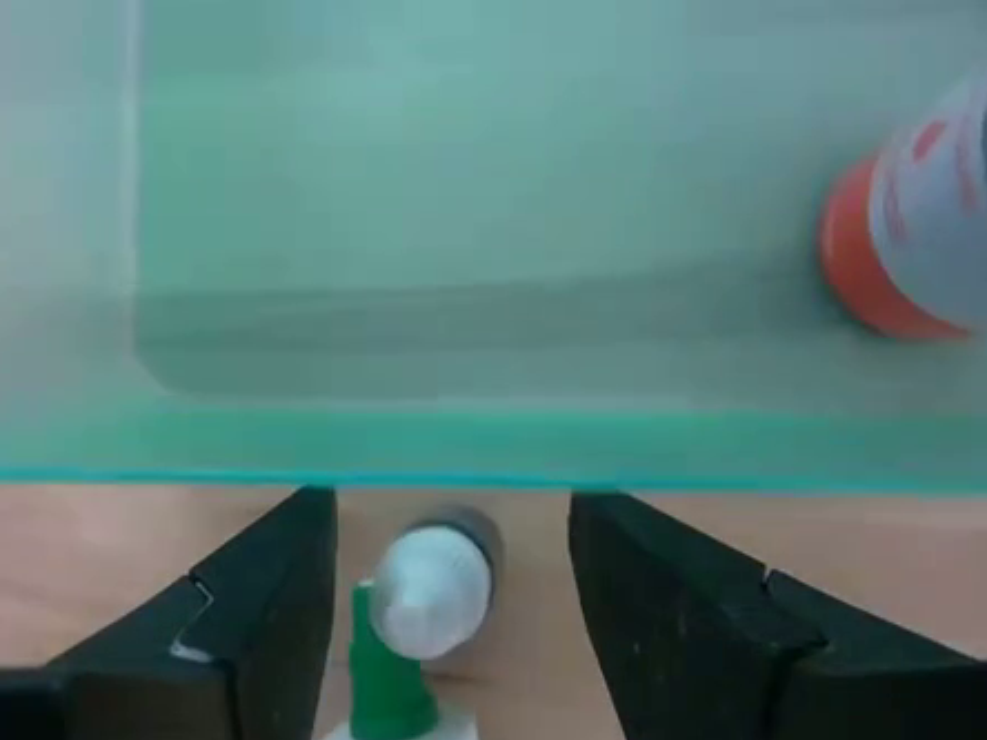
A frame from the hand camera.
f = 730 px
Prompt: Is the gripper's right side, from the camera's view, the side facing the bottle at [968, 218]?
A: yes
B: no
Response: A: yes

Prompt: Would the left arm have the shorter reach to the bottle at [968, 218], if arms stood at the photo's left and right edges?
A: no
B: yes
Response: A: no

